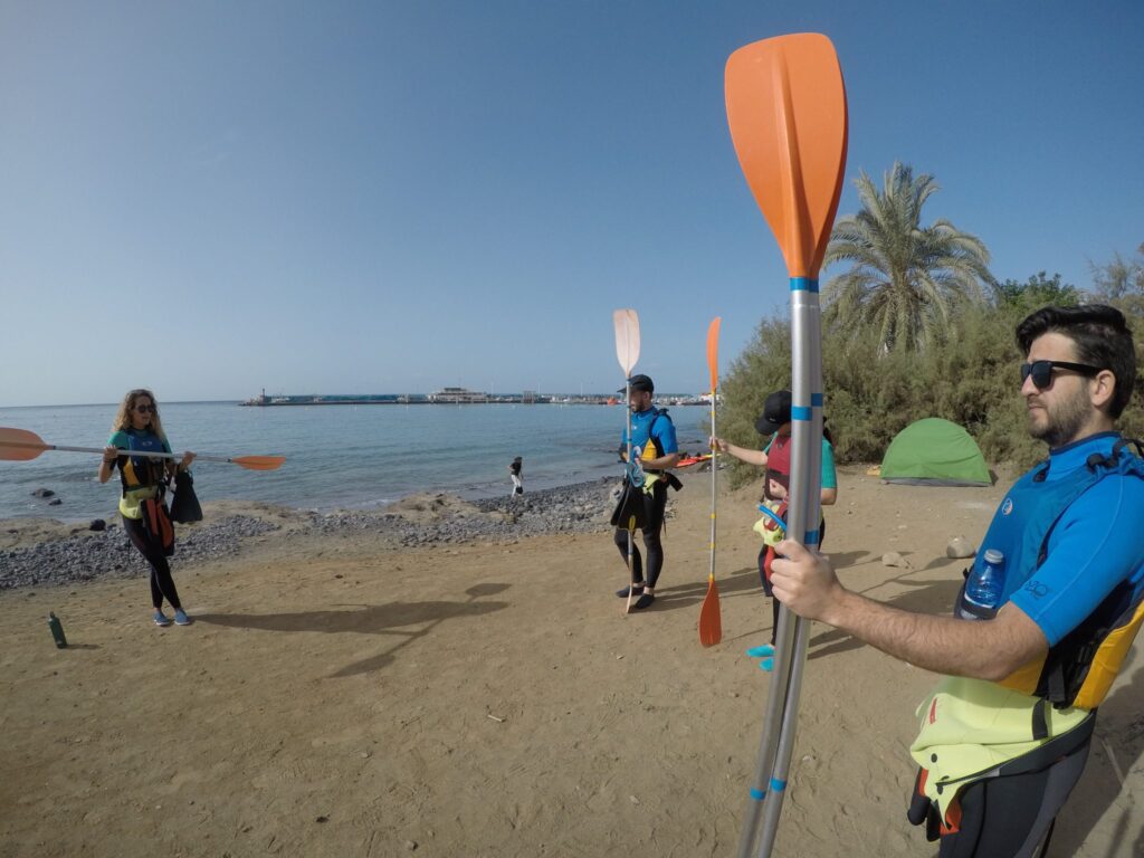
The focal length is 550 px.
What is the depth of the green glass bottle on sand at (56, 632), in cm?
532.0
